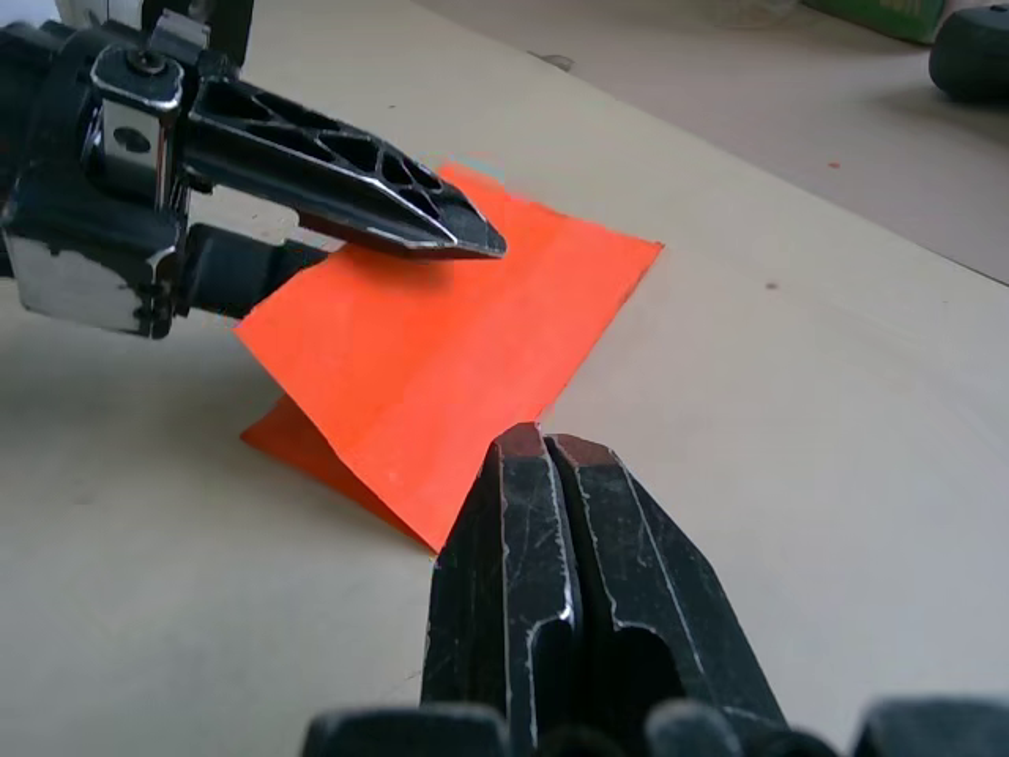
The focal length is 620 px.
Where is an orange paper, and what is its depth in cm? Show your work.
Position in the image: (404, 361)
Edges: (332, 256), (545, 408)
Size in the image = √((545 − 332)² + (408 − 256)²) = 262 px
True size ≈ 7.1 cm
Distance from the camera = focal length × true size / size in the image = 620 × 7.1 / 262 = 16.8 cm
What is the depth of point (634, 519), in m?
0.070
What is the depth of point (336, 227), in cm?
14.6
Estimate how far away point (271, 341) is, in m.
0.150
